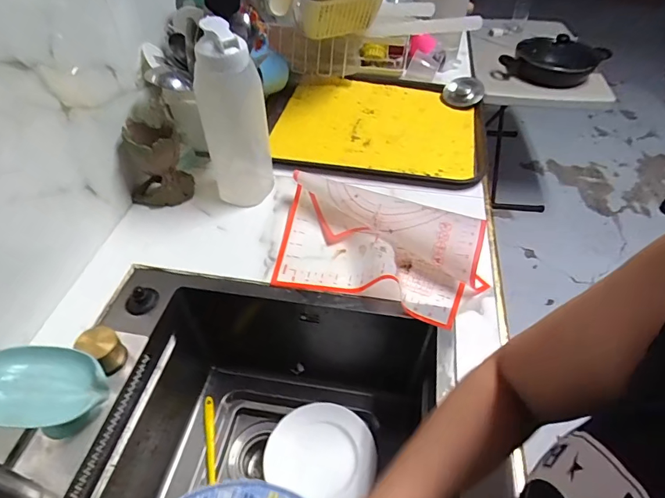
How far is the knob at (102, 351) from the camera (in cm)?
50.1
